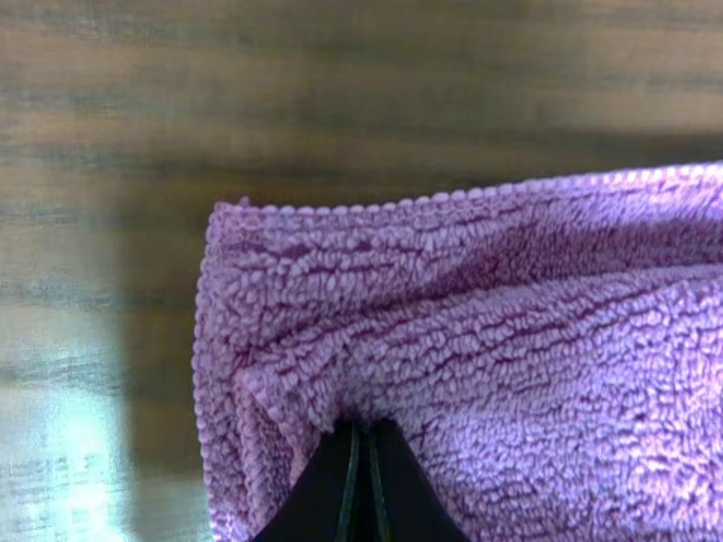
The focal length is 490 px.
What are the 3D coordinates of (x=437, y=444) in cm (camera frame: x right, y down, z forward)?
(1.4, 3.2, 9.1)

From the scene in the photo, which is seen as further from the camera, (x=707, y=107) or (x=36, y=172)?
(x=707, y=107)

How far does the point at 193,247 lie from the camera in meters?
0.087

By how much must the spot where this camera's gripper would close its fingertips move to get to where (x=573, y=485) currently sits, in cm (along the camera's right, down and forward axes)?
(4.4, 1.0, 0.3)

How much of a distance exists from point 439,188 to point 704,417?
7.2 centimetres

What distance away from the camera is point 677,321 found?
3.69 inches

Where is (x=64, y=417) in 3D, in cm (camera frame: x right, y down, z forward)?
(-5.4, 2.7, 8.8)

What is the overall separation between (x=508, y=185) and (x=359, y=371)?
0.143 ft

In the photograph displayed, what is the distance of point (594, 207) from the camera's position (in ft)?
0.305

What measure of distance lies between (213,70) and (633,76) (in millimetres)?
81

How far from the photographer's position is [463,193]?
0.295 ft

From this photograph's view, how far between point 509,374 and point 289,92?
2.53 inches

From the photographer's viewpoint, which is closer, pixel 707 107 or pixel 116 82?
pixel 116 82

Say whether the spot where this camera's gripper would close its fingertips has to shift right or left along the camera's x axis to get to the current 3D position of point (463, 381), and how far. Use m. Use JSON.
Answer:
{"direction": "right", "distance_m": 0.019}

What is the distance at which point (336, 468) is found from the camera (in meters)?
0.072

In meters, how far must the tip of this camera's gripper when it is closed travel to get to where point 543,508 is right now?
0.041

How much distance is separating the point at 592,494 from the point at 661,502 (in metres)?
0.017

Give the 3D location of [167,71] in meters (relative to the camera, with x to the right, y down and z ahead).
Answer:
(-0.033, -0.034, 0.082)

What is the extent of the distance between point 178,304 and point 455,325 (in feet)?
0.164

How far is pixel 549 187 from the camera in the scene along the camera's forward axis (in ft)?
0.301

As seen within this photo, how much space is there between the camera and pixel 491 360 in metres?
0.089

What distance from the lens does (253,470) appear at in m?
0.086

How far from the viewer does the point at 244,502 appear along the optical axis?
0.292 ft
